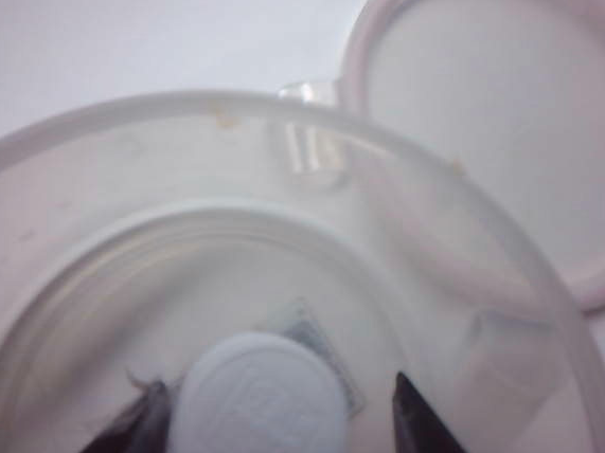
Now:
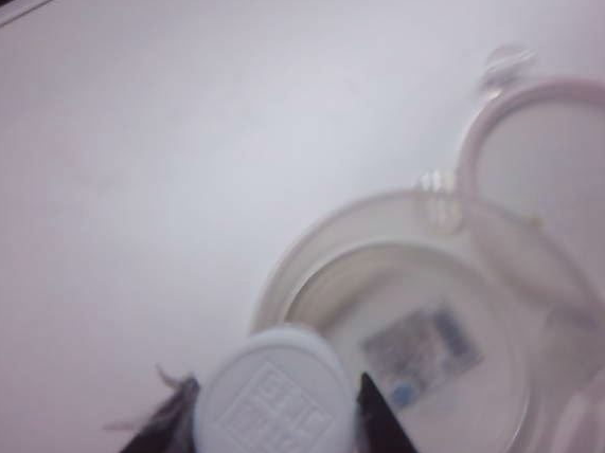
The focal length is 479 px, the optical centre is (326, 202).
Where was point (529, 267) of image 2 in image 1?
[447, 240]
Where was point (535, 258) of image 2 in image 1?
[456, 226]
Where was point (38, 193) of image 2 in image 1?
out of view
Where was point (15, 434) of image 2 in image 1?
out of view
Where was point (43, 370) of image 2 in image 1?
out of view
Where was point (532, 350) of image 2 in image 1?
[451, 373]
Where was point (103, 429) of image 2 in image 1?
out of view
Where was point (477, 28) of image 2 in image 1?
out of view
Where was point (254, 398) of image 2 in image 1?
moved
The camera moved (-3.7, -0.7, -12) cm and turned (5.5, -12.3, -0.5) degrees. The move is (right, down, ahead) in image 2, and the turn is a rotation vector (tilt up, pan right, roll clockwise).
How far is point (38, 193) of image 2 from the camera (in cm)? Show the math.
Same point in image 1: out of view, so can't triangulate
Depth ~ 28.1 cm
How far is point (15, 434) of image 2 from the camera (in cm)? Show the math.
Same point in image 1: out of view, so can't triangulate
Depth ~ 24.2 cm
